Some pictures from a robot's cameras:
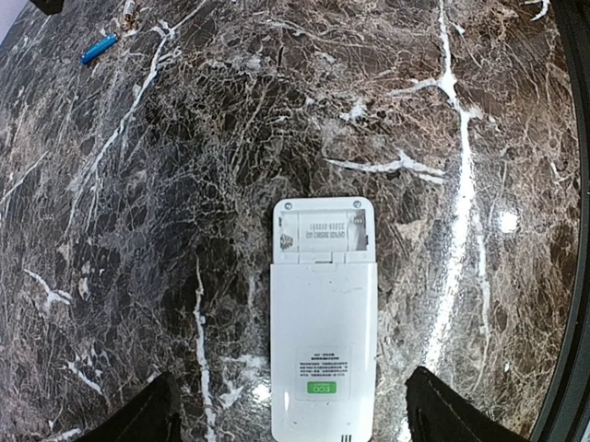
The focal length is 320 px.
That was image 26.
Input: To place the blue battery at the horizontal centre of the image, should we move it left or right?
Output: Right.
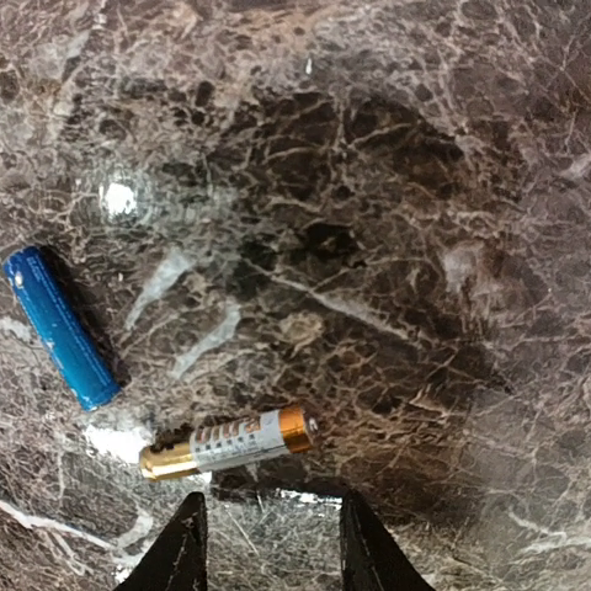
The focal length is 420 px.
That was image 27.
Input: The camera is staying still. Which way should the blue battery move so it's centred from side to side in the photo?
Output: Right.
